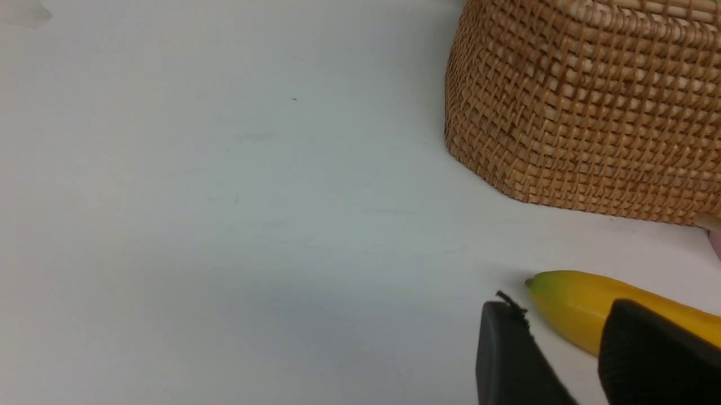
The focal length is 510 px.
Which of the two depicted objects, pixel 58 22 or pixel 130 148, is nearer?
pixel 130 148

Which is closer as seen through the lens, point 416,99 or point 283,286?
point 283,286

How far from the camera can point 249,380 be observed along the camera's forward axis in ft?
0.675

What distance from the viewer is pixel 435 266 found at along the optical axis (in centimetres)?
26.0

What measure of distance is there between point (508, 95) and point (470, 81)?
0.033 metres

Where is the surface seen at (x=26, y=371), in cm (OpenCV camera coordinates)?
(-12.9, 6.3, 19.6)

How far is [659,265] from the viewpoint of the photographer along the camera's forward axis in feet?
0.937

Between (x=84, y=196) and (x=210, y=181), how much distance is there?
62 mm

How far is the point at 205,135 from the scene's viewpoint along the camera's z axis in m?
0.305

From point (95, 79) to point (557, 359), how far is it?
316mm

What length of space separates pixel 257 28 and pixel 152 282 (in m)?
0.247

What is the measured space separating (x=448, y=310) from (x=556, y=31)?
0.470ft

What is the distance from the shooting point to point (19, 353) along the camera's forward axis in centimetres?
20.0

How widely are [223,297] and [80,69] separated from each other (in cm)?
20.5

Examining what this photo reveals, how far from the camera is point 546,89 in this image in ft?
0.854

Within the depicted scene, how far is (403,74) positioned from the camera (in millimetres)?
389

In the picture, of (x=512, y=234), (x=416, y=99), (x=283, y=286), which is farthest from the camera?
(x=416, y=99)

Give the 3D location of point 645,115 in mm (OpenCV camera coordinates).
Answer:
(145, -48, 262)

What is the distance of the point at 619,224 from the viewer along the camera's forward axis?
0.304m

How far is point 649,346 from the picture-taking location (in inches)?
3.96

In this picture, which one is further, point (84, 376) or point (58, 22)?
point (58, 22)

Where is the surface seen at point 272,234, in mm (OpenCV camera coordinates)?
(-47, 13, 260)

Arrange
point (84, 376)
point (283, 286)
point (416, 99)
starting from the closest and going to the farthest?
point (84, 376) → point (283, 286) → point (416, 99)
